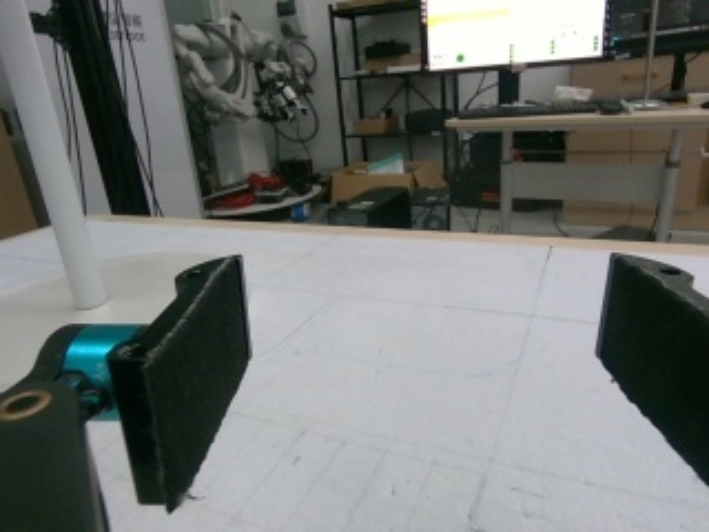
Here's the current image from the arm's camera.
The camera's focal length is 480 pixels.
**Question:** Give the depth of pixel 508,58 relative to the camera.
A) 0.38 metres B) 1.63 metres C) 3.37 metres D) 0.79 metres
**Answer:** B) 1.63 metres

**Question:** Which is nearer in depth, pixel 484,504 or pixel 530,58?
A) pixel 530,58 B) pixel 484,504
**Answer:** B) pixel 484,504

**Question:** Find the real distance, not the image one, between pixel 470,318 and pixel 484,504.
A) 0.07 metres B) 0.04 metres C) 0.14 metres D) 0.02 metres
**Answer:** C) 0.14 metres

